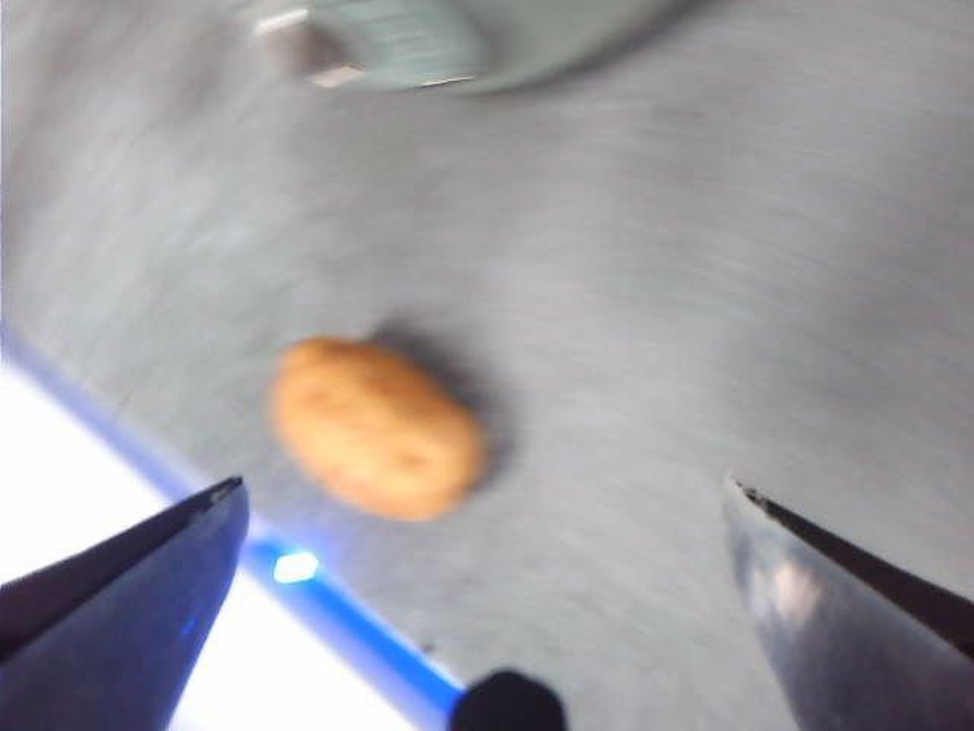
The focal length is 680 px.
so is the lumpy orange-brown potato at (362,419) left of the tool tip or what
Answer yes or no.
Yes
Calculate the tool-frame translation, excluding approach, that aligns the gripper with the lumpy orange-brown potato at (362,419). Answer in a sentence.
To line the gripper up with the lumpy orange-brown potato at (362,419) in its own frame, it should move 5.4 centimetres left and 4.8 centimetres down.
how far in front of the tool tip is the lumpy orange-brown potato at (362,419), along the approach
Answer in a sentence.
Along where the gripper points, the separation between its tips and the lumpy orange-brown potato at (362,419) is 13.2 centimetres.
